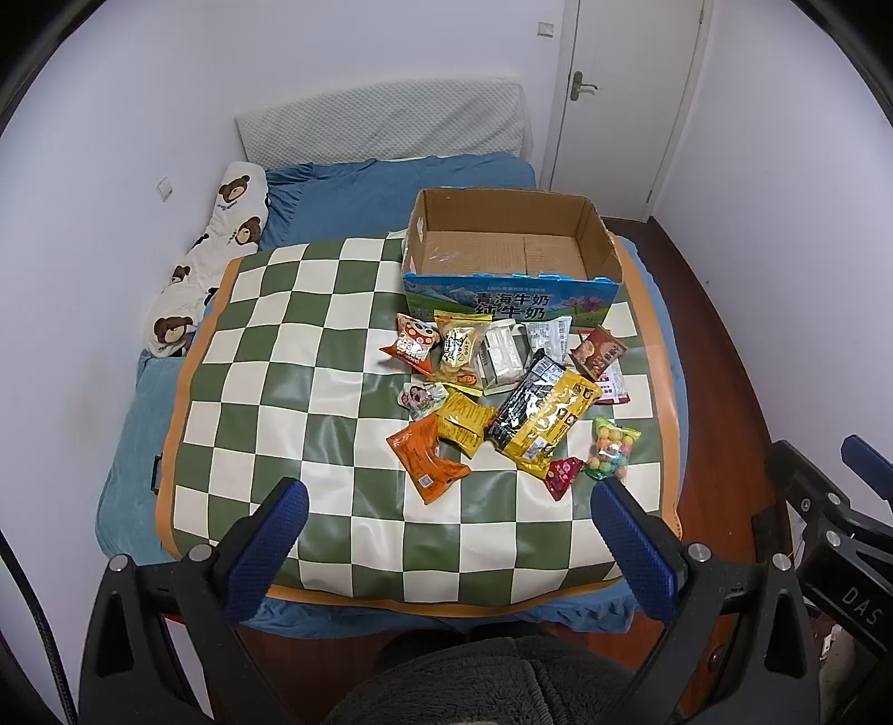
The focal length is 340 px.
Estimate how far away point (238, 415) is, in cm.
47.0
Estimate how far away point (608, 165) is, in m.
1.731
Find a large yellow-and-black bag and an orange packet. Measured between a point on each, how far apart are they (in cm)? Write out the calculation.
Large yellow-and-black bag: at (545, 416), depth ≈ 46.4 cm
Orange packet: at (427, 466), depth ≈ 45.9 cm
Difference across the image ≈ 17.7 cm
Depth difference = 46.4 − 45.9 = 0.5 cm
Total distance = √(difference across the image² + depth difference²) = √(17.7² + 0.5²) = 17.7 cm
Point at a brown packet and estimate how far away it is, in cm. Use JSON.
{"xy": [600, 352], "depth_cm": 50.8}
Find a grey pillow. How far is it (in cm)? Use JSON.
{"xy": [385, 126], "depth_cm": 142.1}
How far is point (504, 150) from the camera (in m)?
1.585
